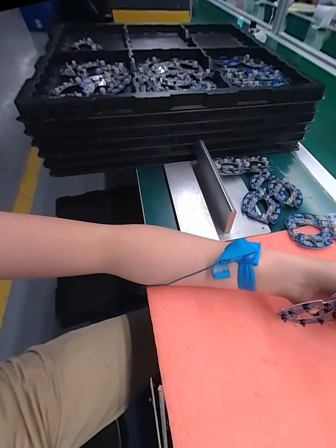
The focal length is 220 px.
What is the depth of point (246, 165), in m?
0.42
